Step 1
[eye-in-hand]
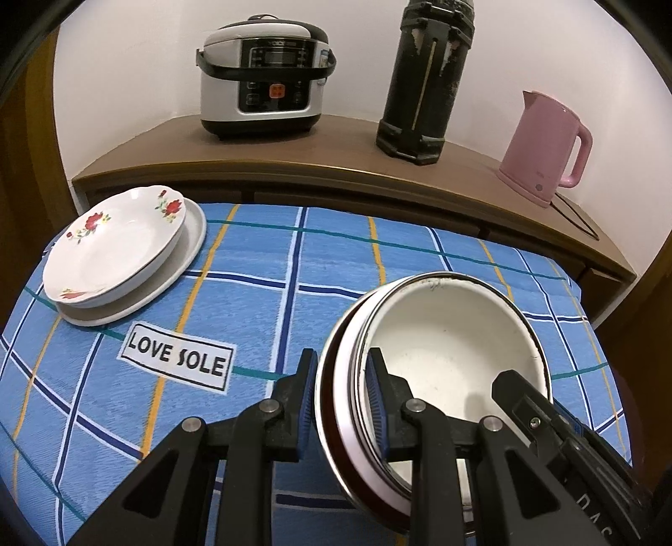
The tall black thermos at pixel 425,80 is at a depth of 246 millimeters.
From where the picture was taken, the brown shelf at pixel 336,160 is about 305 millimeters away.
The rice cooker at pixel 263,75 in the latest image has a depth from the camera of 244 millimeters.
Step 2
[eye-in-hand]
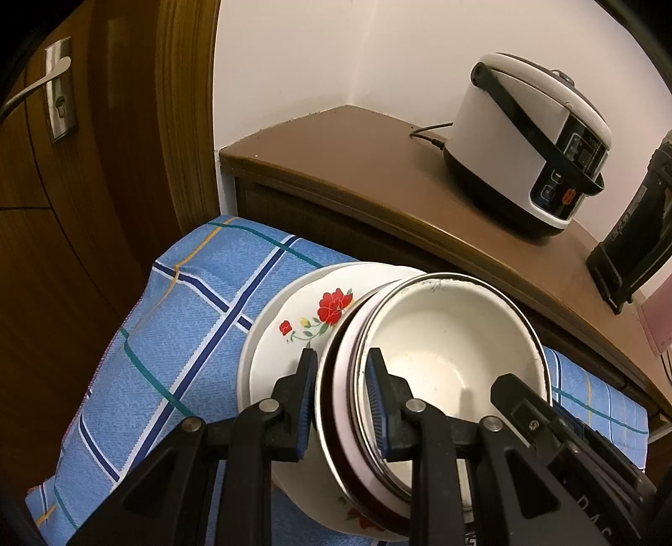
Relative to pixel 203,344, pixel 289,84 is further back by 117 millimeters.
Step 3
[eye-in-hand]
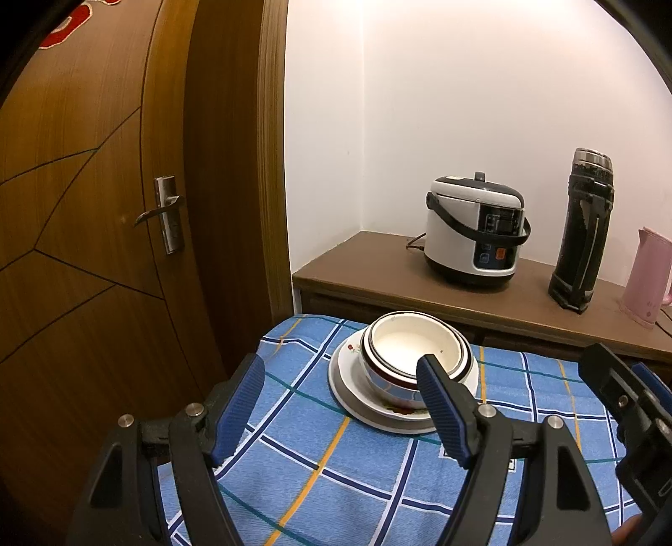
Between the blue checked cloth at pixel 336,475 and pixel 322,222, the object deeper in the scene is pixel 322,222.
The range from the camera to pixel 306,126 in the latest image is 428 millimeters.
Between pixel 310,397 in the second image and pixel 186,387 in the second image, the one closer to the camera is pixel 310,397 in the second image.
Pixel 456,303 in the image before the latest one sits 126 millimeters from the camera.
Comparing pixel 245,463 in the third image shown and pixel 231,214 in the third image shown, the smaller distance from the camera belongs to pixel 245,463 in the third image shown.
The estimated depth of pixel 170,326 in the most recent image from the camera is 467 millimeters.
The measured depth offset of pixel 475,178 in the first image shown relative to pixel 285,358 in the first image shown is 214 millimeters.
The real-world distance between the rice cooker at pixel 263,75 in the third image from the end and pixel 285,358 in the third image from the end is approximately 344 millimeters.
